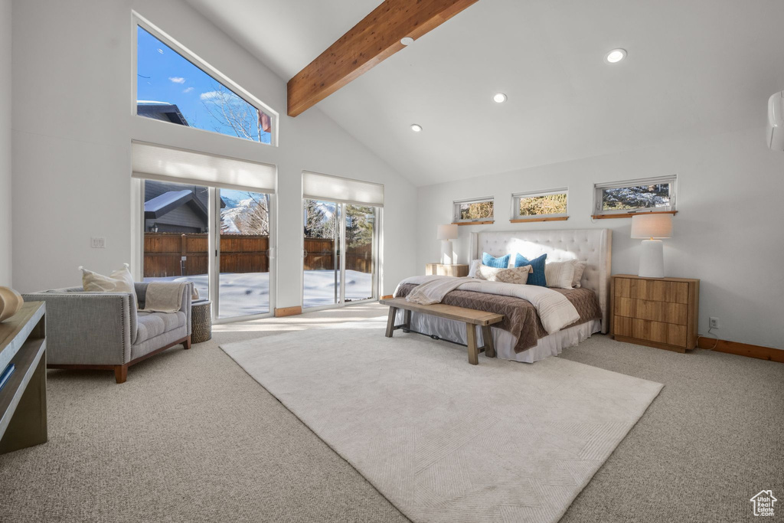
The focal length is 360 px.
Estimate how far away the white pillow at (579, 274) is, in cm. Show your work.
Opposite edges: (580, 261), (577, 288)
Physical span ≈ 34.0 cm
Span in the image = √((580 - 577)² + (288 - 261)²) = 27 px
Depth = focal length × physical span / span in the image = 360 × 34.0 / 27 = 453.3 cm
